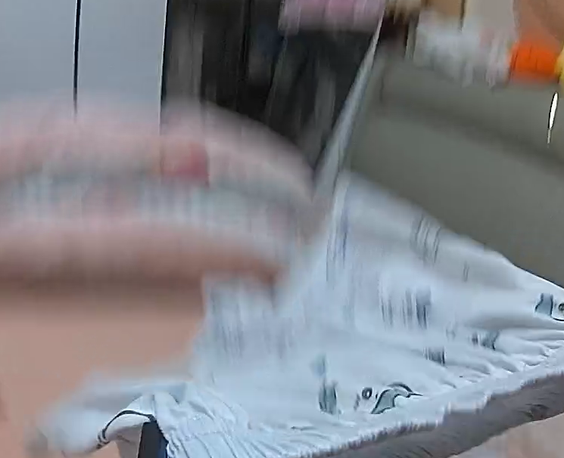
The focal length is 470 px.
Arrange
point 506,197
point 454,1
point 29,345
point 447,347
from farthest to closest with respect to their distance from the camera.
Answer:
point 454,1 → point 506,197 → point 29,345 → point 447,347

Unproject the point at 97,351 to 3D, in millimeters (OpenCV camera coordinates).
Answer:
(-279, 185, 653)

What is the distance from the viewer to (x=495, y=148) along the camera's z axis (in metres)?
1.19

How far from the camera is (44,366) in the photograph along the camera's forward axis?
0.59 m

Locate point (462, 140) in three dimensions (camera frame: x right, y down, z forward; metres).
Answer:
(0.537, -0.273, 1.294)

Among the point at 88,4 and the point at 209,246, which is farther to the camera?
the point at 88,4

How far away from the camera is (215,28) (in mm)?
2049

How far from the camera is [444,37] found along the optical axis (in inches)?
54.59

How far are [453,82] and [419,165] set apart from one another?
295 millimetres

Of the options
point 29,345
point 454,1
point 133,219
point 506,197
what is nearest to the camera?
point 29,345

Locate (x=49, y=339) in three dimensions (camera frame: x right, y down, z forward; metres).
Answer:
(-0.362, 0.169, 0.652)

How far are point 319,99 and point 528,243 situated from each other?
1.49 m

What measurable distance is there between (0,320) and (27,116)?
0.37 m

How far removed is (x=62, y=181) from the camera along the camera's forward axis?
29.68 inches

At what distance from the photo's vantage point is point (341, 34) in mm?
1939

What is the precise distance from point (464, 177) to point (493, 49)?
0.41m

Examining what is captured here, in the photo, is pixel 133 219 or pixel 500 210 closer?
pixel 133 219

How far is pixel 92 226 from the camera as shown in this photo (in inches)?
29.11

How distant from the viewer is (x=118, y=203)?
0.79 meters

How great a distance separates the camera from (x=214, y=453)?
10.2 cm

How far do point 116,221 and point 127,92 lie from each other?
1.35m

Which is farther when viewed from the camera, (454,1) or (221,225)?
(454,1)

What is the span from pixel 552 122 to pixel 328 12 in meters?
1.24
